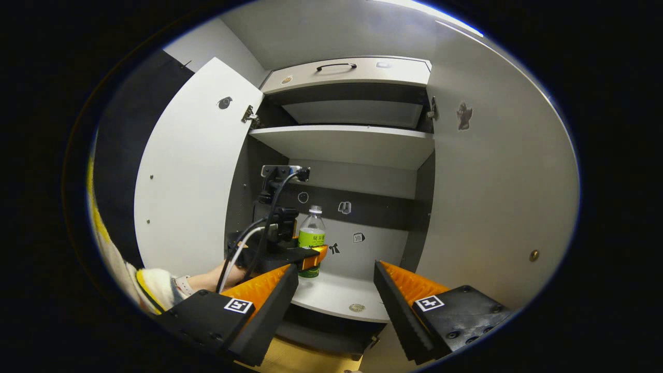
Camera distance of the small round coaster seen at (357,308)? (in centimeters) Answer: 29.3
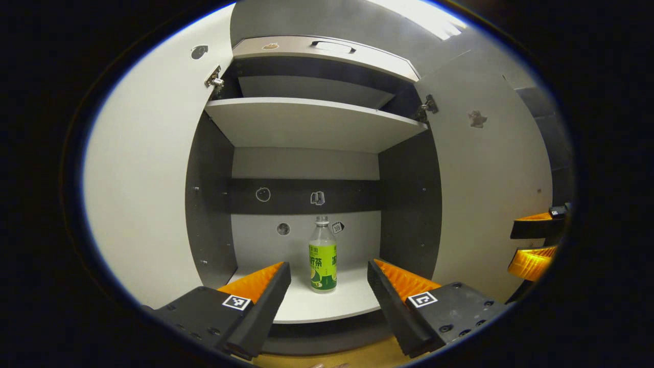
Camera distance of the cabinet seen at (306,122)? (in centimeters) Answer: 35.1
